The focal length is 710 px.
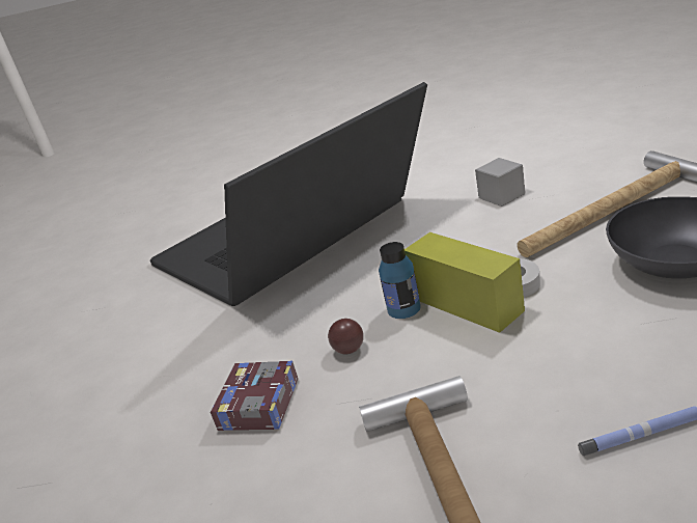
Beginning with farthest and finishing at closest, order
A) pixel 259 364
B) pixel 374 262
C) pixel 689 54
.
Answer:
pixel 689 54 > pixel 374 262 > pixel 259 364

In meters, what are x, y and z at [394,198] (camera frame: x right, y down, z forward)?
(0.076, -0.103, 1.158)

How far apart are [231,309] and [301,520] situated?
40.1 centimetres

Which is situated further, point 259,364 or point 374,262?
point 374,262

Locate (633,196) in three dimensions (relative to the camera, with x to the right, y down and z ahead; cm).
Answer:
(40.9, -9.3, 100.2)

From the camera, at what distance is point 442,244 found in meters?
0.878

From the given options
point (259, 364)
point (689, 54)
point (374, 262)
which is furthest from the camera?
point (689, 54)

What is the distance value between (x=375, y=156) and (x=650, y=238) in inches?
15.53

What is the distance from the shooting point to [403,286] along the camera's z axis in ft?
2.844

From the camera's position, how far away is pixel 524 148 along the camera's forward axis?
125.8 cm

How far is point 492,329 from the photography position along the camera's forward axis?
2.728 ft

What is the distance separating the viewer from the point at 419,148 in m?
1.358

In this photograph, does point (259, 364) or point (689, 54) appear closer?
point (259, 364)

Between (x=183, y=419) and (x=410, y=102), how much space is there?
53.0 cm

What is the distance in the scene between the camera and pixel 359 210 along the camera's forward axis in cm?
109.4

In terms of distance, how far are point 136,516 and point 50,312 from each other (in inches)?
19.58

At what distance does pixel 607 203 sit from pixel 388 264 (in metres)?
0.351

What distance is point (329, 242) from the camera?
108.7cm

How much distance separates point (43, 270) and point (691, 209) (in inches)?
40.43

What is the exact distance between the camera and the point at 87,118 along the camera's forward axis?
205.5 centimetres

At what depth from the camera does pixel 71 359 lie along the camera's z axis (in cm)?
97.1

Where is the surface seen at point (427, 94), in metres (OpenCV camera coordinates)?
(0.183, -0.384, 1.627)
